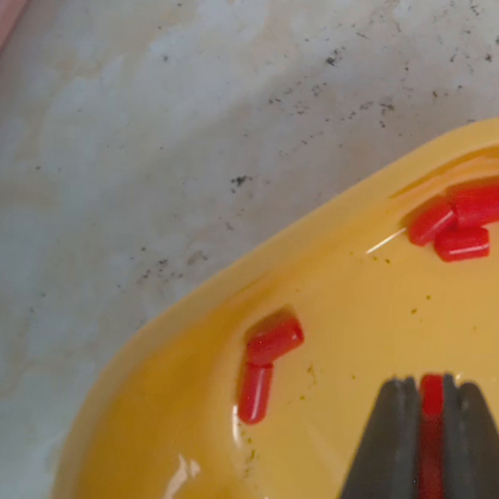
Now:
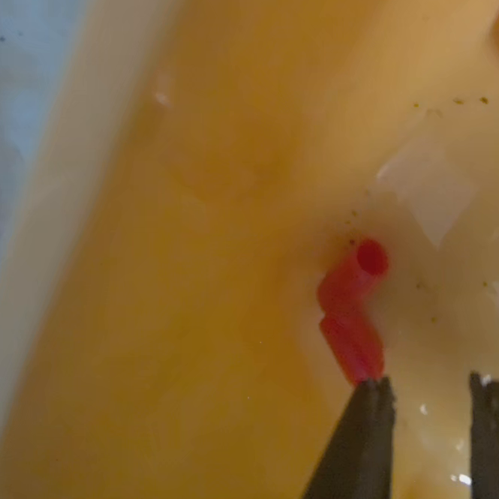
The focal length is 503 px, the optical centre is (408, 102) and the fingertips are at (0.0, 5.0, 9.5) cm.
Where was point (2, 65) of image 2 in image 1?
[22, 184]
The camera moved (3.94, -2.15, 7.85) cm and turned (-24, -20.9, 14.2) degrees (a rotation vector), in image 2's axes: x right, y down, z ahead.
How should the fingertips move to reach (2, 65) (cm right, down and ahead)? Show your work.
Match in image 1: (22, 184)
Lens distortion: small
With the camera's turn undone = (22, 184) rotated by (24, 20.9, -14.2) degrees = (261, 31)
Disparity in x = 261 - 2 = 259 px
Pixels from centre = 261 - 408 = -147 px
Depth = (focal length × move right - pixels from centre × move ahead) / disparity = (503 × 3.94 - (-147) × 7.85) / 259 = (1981.82 - (-1153.95)) / 259 = 3135.77 / 259 = 12.1 cm
Right of the camera = (x - centre x) × depth / focal length = (2 - 408) × 12.1 / 503 = -9.8 cm
Down from the camera = (y - centre y) × depth / focal length = (65 - 102) × 12.1 / 503 = -0.9 cm
From the fingertips = (right, down, depth) - fingertips = (-9.8, -0.9, 12.1) - (0.0, 5.0, 9.5) = (-9.8, -5.9, 2.6) cm
Between the fingers? no
